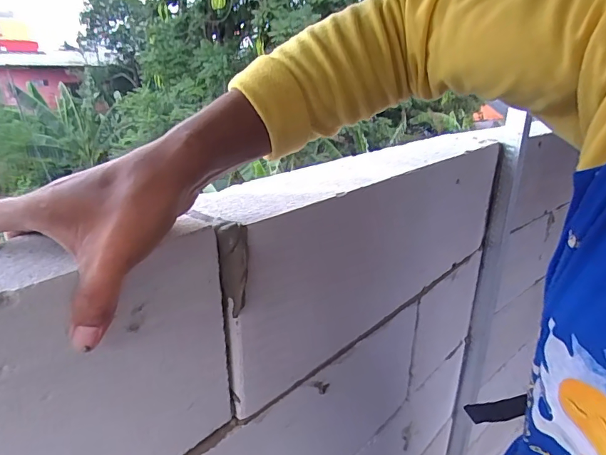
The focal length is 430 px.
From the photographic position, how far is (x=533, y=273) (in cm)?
109.4

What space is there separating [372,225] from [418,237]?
13.4 centimetres

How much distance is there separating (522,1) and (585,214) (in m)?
0.135

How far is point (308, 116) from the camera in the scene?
33.7 centimetres

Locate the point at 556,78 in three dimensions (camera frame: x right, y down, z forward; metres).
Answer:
(0.156, -0.092, 0.266)

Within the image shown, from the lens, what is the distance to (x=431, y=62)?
0.330 metres

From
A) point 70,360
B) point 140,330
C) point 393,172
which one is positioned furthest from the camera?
point 393,172

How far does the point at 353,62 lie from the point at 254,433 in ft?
1.173

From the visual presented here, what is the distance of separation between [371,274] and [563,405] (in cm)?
28.8

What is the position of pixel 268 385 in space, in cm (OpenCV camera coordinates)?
(-3.5, 16.0, 43.7)

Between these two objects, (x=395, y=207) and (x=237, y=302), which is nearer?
(x=237, y=302)

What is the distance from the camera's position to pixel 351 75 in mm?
342

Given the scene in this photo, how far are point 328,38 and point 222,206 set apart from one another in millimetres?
169

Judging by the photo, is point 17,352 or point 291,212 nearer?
point 17,352

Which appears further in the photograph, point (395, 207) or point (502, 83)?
point (395, 207)

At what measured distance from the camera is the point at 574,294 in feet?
0.818

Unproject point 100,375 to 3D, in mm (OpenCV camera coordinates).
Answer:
(-140, 102, 298)

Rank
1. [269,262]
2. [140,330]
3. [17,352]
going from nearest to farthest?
[17,352]
[140,330]
[269,262]

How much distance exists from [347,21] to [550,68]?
0.152 meters

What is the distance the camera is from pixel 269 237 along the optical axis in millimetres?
374

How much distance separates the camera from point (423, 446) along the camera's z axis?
2.835ft

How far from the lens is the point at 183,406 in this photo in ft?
1.199

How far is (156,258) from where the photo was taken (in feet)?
1.016
